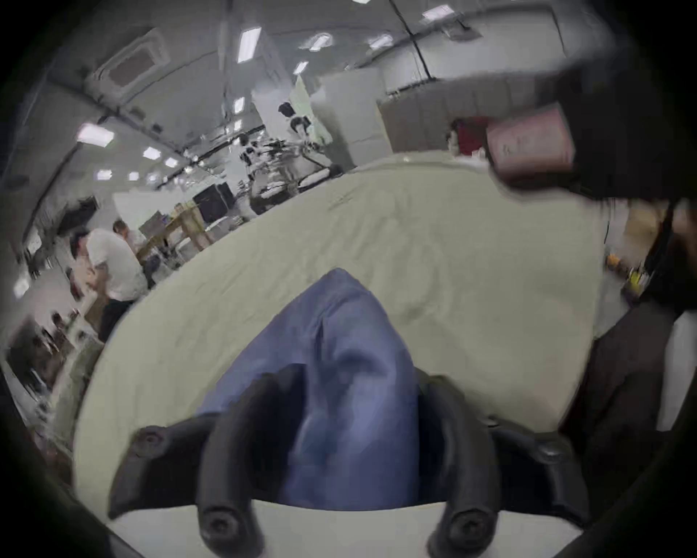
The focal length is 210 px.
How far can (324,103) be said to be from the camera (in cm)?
242.3

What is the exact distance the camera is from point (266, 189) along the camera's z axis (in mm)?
3447

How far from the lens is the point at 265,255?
0.45 meters

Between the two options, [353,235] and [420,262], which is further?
[353,235]

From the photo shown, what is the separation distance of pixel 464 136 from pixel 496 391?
88.3cm

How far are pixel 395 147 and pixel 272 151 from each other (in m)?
2.49

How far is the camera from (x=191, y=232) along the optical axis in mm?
1410

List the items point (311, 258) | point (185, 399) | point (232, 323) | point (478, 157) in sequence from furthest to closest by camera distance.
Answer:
point (478, 157), point (311, 258), point (232, 323), point (185, 399)

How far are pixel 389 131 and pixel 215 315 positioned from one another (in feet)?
4.26

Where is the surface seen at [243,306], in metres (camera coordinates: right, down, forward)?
(-0.174, 0.043, 0.311)

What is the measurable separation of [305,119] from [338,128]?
58.7 cm

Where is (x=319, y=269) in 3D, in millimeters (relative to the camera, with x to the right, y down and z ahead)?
(-47, -16, 320)

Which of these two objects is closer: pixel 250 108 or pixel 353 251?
pixel 353 251

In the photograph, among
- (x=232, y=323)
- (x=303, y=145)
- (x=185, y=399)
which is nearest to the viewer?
(x=185, y=399)

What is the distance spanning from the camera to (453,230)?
29.0 cm

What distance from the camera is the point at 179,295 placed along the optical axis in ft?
1.57

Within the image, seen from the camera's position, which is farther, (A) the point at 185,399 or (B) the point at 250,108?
(B) the point at 250,108

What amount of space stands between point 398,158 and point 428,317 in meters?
0.98

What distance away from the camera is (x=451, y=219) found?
1.034ft

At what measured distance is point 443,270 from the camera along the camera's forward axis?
232 millimetres

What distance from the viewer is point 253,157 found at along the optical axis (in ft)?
9.28

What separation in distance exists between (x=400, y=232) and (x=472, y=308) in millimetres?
189

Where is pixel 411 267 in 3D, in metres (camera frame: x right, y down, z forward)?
(0.079, -0.016, 0.255)
